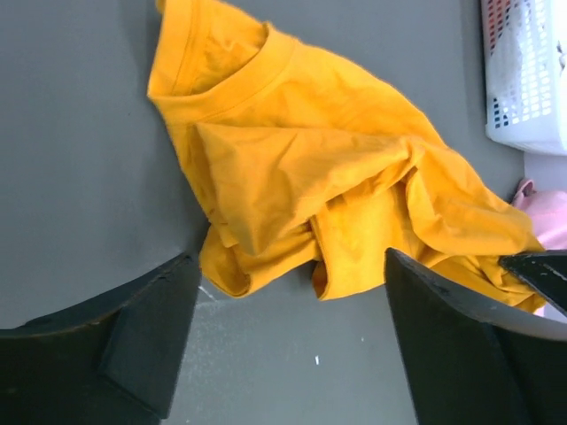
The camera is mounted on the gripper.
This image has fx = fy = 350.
To line up with the cloth at (310,163), the gripper must shift right.
The cloth at (310,163) lies ahead of the gripper tips, along the gripper axis, by 8.4 cm.
